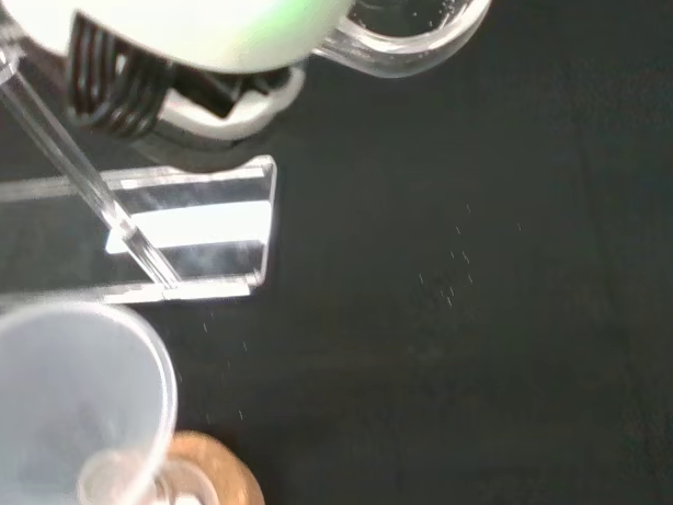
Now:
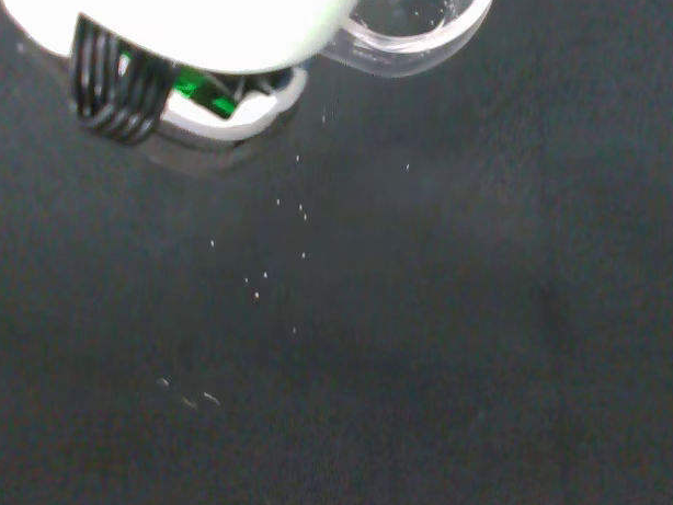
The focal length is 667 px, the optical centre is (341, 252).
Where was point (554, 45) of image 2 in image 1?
[597, 157]
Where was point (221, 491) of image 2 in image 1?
[453, 397]
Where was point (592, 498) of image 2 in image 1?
[655, 381]
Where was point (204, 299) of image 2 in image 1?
[426, 309]
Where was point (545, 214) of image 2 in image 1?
[606, 244]
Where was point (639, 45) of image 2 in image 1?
[647, 150]
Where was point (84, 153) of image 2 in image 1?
[350, 248]
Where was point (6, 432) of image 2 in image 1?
[338, 382]
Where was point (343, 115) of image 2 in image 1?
[484, 210]
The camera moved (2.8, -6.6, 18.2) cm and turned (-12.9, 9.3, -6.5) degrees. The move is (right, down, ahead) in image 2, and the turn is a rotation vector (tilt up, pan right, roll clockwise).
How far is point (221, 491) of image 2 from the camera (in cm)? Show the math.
In image 1: (453, 397)
Lens distortion: small
Corrected for the turn = (453, 397) rotated by (12.9, -9.3, 6.5) degrees = (334, 249)
Disparity in y = 249 − 491 = -242 px
Pixels from centre = 249 − 252 = -3 px
Depth = (focal length × move down − pixels from centre × move ahead) / disparity = (667 × (-6.6) − (-3) × 18.2) / (-242) = (-4402.2 − (-54.6)) / (-242) = -4347.6 / (-242) = 18.0 cm
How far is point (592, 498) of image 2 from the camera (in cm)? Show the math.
In image 1: (655, 381)
Lens distortion: small
Corrected for the turn = (655, 381) rotated by (12.9, -9.3, 6.5) degrees = (519, 252)
Disparity in y = 252 − 498 = -246 px
Pixels from centre = 252 − 252 = 0 px
Depth = (focal length × move down − pixels from centre × move ahead) / disparity = (667 × (-6.6) − 0 × 18.2) / (-246) = (-4402.2 − 0) / (-246) = -4402.2 / (-246) = 17.9 cm
